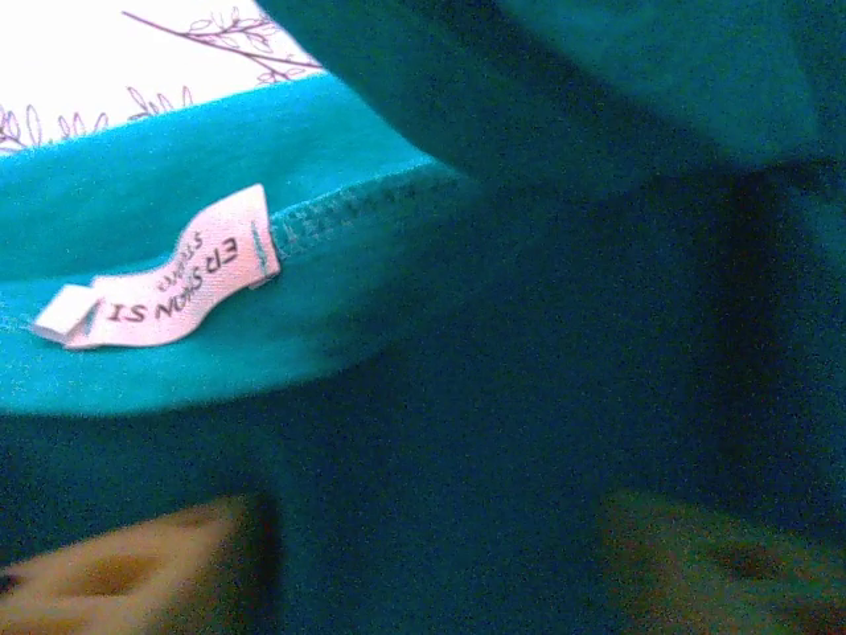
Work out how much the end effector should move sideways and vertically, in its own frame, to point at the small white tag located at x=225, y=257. 3.7 cm left, 4.3 cm up
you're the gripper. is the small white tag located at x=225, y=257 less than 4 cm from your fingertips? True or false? false
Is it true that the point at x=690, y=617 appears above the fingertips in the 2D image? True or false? false
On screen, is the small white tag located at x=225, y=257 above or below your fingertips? above
